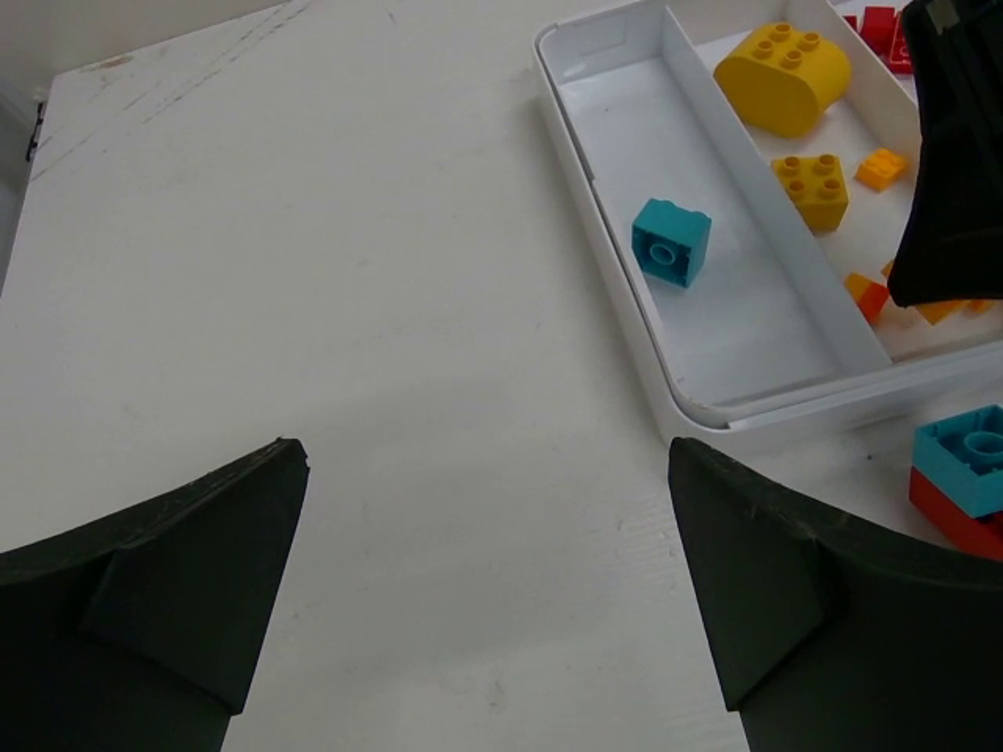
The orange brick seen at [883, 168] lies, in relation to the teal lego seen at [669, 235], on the right side of it in the image.
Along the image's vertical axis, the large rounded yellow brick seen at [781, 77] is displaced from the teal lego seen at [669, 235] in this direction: up.
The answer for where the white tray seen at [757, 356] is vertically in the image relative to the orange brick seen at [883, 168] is down.
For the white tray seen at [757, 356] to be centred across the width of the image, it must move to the left.
